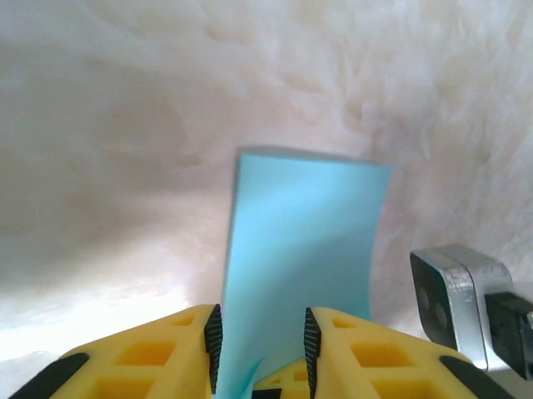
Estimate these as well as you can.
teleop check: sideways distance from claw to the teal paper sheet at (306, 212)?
0.020 metres to the right, more or less.
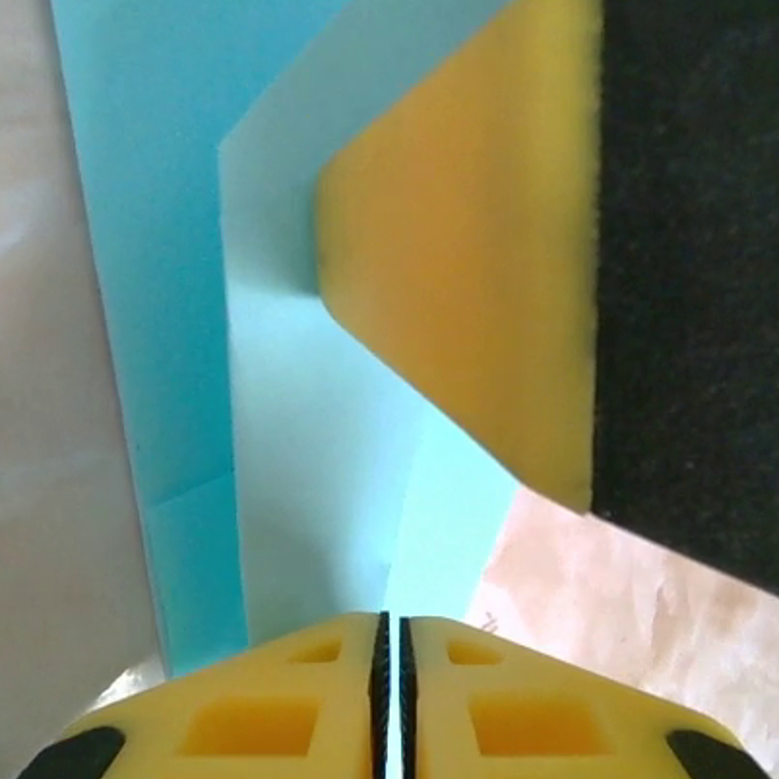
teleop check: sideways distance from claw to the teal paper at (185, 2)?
0.027 metres to the left, more or less.
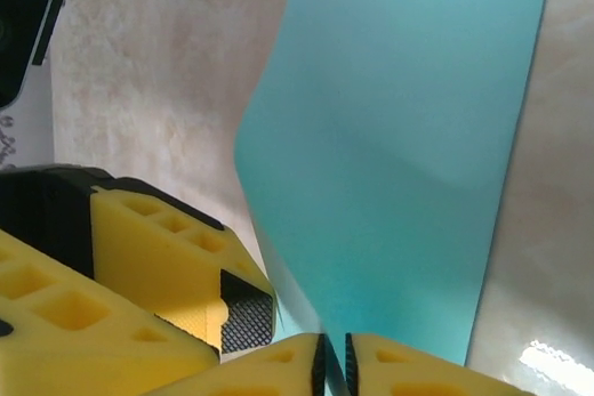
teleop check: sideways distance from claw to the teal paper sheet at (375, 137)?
0.012 metres to the right, more or less.
